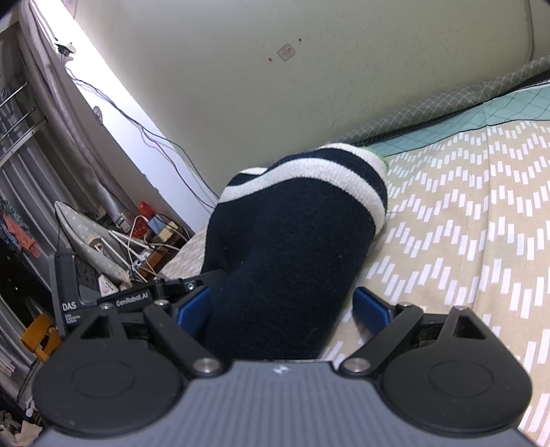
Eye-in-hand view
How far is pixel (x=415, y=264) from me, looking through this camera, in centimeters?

~13.4 centimeters

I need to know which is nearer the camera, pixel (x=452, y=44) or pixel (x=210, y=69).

pixel (x=452, y=44)

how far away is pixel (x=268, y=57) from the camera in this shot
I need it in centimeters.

~38.2 centimeters

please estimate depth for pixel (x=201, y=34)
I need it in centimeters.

~41.2 centimeters

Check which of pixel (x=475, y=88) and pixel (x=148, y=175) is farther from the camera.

pixel (x=148, y=175)

